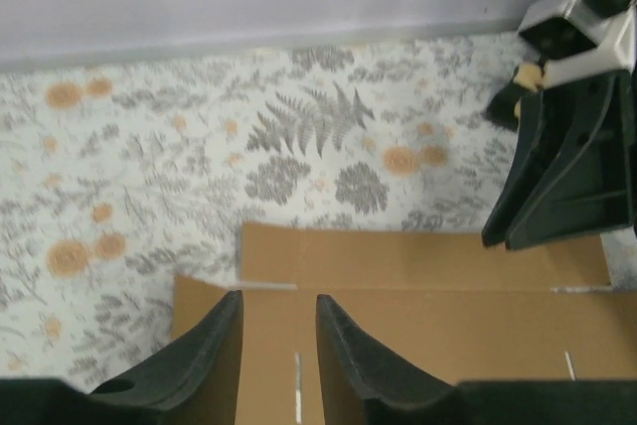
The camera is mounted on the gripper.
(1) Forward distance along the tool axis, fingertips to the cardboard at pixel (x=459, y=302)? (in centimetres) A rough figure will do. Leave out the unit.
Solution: 15
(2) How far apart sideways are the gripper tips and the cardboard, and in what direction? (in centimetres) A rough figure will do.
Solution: right 17
